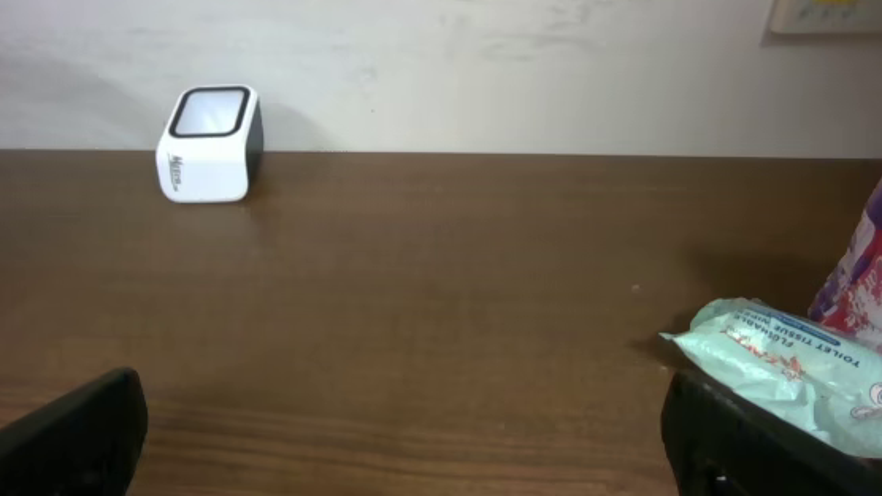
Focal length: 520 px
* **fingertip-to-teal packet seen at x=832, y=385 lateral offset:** 228mm to the right
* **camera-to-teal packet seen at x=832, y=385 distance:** 269mm
